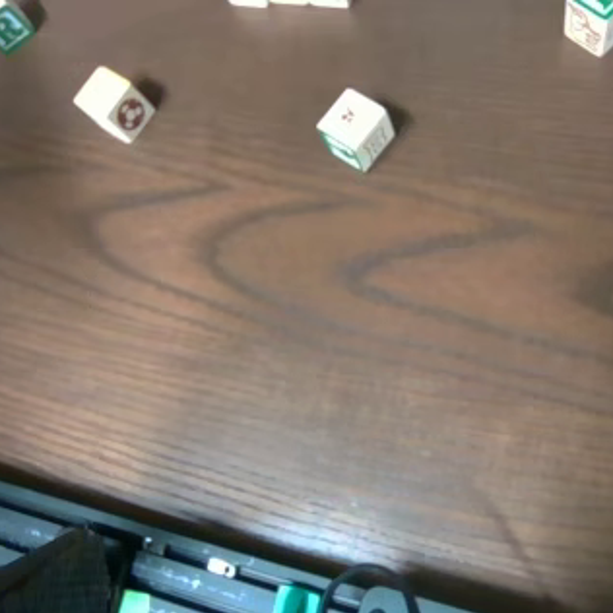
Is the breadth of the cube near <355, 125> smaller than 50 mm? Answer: Yes
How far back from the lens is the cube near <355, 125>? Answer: 361 mm
